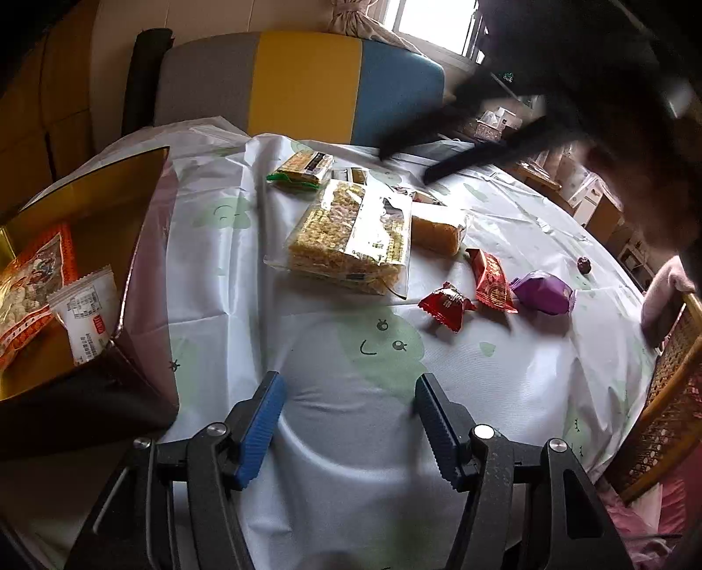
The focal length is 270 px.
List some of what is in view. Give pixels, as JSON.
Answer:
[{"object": "gold box", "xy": [88, 205]}]

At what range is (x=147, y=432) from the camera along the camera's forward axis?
3.28 inches

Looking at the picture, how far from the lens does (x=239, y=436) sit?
0.236 feet

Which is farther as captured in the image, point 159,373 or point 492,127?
point 492,127

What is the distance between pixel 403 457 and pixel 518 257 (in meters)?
0.266

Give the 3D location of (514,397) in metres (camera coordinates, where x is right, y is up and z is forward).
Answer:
(0.098, -0.053, 0.130)

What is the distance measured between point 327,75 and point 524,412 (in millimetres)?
1044

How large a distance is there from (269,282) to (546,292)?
21.3cm

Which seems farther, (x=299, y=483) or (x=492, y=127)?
(x=492, y=127)

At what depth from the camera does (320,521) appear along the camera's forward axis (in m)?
0.078

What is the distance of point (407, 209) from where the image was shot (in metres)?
0.192

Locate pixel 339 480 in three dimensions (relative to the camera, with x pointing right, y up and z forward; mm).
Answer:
(-3, -69, 91)

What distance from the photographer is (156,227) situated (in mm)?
125

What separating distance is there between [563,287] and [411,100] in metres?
1.009

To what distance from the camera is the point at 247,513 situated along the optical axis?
0.074 metres

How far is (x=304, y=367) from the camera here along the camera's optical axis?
0.124 metres

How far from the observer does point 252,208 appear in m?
0.221

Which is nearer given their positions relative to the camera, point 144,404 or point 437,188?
point 144,404
